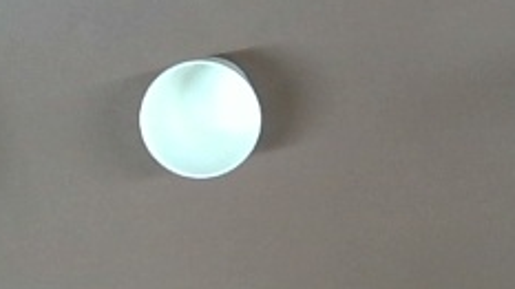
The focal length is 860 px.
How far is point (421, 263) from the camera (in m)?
0.639
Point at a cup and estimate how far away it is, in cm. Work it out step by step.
Position in the image: (202, 120)
Endpoints: (140, 118), (259, 118)
Span in pixels = 259 - 140 = 119 px
True span ≈ 7.6 cm
Distance from the camera = focal length · true span / span in pixels = 860 · 7.6 / 119 = 54.9 cm
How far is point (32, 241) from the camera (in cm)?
64.8
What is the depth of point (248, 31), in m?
0.619
